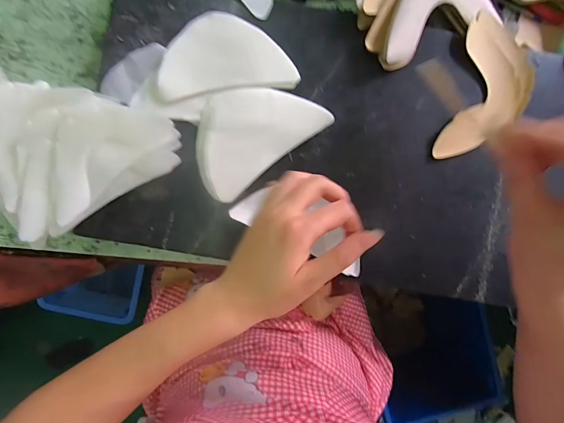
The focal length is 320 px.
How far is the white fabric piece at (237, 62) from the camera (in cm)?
34.4
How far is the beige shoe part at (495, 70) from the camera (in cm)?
35.8
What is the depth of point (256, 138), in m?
0.339
